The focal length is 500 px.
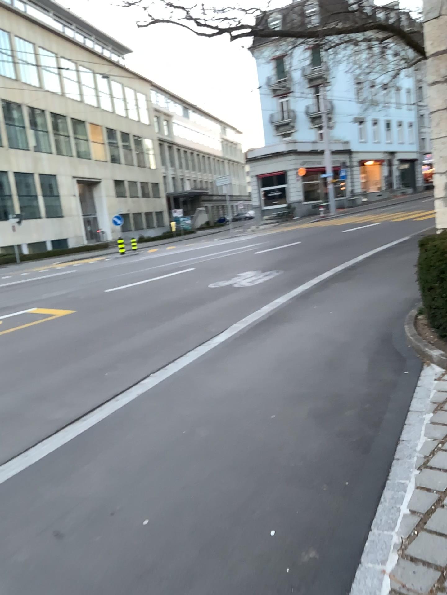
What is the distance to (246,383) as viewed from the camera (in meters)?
4.32

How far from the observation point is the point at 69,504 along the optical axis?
9.36 ft

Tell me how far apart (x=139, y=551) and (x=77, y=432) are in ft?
6.03

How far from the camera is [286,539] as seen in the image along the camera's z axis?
2.22 metres

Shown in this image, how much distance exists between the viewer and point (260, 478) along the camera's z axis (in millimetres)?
2758

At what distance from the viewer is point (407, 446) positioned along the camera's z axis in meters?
2.83

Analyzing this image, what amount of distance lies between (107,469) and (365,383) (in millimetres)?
2002

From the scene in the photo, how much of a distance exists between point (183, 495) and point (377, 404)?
1.49 metres

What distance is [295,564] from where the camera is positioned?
206cm

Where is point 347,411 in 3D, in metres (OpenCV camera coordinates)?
(0.85, 0.83, 3.41)

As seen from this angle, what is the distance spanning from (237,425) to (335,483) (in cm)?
104

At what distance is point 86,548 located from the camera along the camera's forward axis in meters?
2.40

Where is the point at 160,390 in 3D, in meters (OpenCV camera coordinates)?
(-0.57, 0.92, 4.59)

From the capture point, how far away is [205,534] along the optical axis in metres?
2.36

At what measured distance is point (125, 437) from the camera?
3.67 meters

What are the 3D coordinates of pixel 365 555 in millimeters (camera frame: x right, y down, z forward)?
(589, 1091, 2051)
